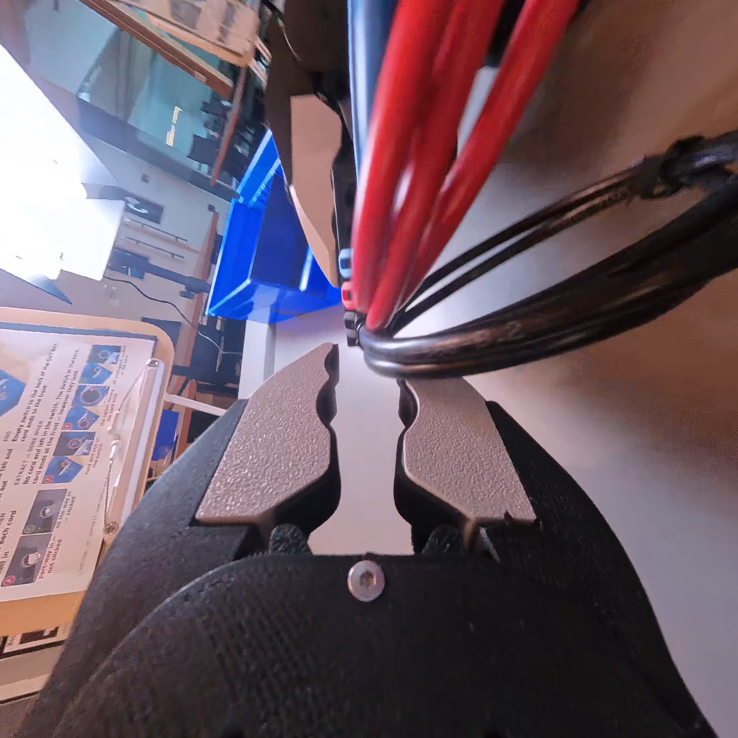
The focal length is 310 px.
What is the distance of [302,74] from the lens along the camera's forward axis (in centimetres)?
15.3

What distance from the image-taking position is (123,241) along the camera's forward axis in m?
4.51

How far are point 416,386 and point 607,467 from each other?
10.1cm

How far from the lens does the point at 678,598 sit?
10.9 centimetres

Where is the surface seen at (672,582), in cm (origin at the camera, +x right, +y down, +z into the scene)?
(10.9, 7.7, 11.1)

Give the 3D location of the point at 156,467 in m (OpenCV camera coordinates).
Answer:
(-1.080, 0.499, 1.575)

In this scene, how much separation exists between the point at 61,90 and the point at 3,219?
616.6cm

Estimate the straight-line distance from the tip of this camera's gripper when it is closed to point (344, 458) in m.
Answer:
0.18

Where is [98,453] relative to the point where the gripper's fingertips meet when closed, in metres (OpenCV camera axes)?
(-0.302, 0.104, 0.202)

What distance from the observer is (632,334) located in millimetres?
136

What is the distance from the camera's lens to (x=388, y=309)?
9.0 cm

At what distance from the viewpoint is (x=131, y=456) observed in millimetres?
343

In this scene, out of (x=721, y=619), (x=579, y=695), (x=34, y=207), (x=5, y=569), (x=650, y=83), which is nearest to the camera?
(x=579, y=695)

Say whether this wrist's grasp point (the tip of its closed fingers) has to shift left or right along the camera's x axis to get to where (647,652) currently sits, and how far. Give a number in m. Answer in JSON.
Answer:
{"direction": "right", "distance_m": 0.042}

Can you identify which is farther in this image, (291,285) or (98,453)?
(291,285)

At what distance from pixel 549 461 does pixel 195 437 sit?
1.77 m

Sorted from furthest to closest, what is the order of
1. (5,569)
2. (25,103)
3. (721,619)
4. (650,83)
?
(25,103) → (5,569) → (650,83) → (721,619)

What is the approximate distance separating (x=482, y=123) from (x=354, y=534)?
27.1 centimetres

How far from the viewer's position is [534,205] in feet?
0.61

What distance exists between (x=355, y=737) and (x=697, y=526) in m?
0.14

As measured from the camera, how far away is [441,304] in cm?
23.2

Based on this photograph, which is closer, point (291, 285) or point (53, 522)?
point (53, 522)

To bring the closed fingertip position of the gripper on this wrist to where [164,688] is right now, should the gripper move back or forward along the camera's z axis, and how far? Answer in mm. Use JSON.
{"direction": "back", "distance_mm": 105}

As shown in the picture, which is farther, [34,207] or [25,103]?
[34,207]

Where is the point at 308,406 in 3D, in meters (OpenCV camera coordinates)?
(-0.018, 0.011, 0.092)

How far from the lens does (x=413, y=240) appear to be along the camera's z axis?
0.07m

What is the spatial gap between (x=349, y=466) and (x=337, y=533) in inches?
2.29
